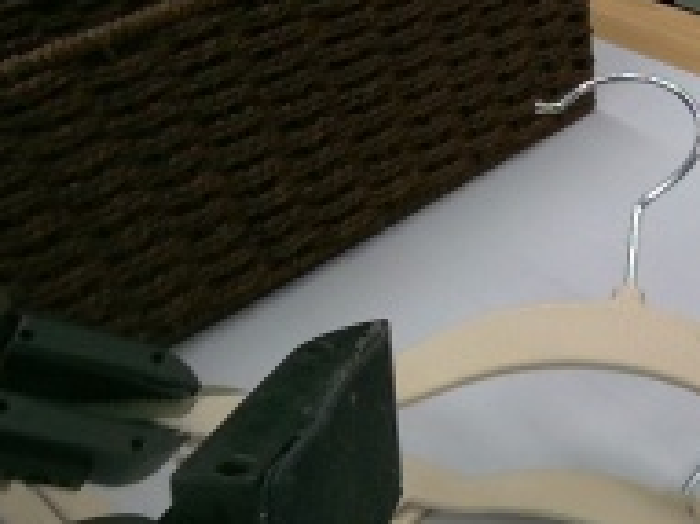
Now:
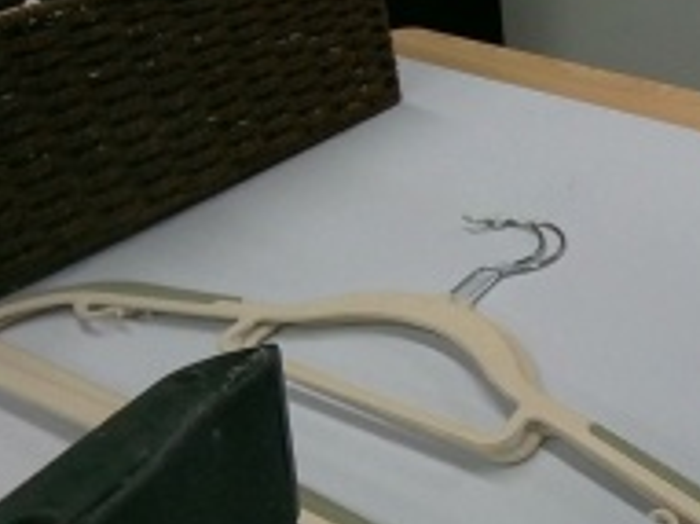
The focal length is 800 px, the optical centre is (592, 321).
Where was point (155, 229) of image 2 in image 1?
[281, 296]
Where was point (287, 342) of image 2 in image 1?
out of view
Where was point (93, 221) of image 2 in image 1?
[202, 296]
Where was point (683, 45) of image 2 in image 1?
out of view
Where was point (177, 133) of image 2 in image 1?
[312, 175]
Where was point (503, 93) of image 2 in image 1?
out of view
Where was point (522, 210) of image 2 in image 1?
out of view
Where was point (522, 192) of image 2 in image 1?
out of view
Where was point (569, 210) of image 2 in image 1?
out of view
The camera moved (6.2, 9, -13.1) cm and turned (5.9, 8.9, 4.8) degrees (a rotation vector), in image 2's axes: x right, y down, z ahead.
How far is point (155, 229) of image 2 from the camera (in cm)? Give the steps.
In image 1: (281, 296)
Lens distortion: small
Corrected for the turn = (281, 296) rotated by (-5.9, -8.9, -4.8) degrees = (128, 414)
Shift in y = 414 − 229 = 185 px
Pixels from centre = 414 − 321 = 93 px
Depth = (focal length × move down − pixels from centre × move ahead) / shift = (800 × 9 − 93 × (-13.1)) / 185 = (7200 − (-1218.3)) / 185 = 8418.3 / 185 = 45.5 cm
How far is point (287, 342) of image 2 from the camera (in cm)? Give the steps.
In image 1: out of view, so can't triangulate
Depth by eye ≈ 36.6 cm
